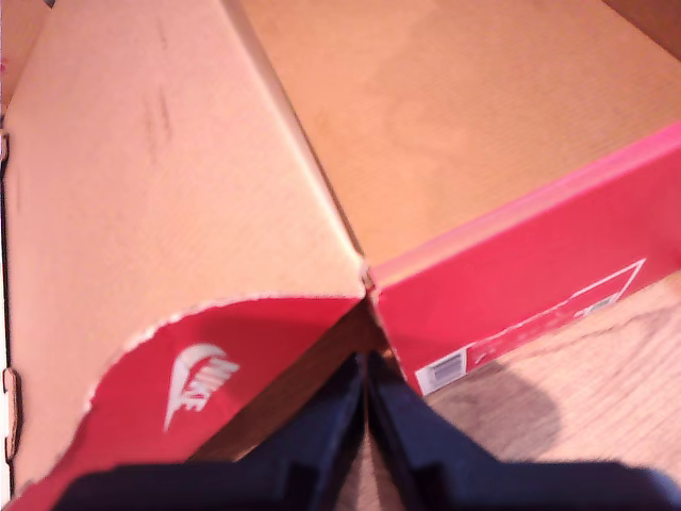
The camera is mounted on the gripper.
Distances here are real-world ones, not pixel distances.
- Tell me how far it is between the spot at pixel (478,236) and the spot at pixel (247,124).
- Roughly 3.0 in.
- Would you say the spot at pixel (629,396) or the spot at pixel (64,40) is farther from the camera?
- the spot at pixel (64,40)
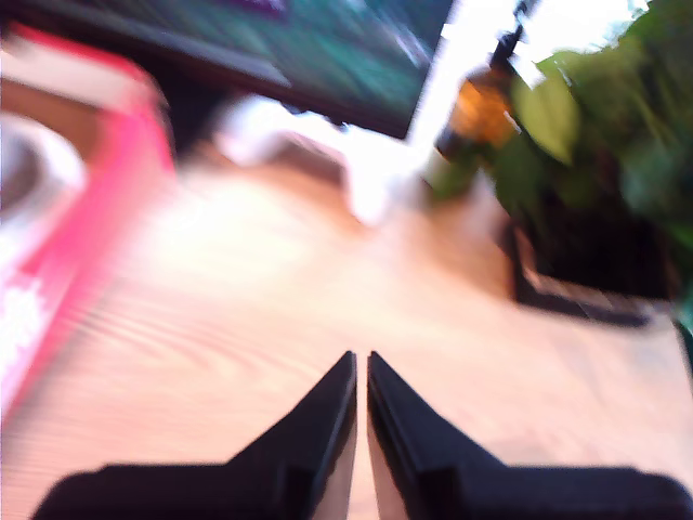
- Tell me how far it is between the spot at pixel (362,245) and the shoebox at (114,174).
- Roughly 7.8 in.
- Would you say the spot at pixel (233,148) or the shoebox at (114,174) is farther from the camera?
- the spot at pixel (233,148)
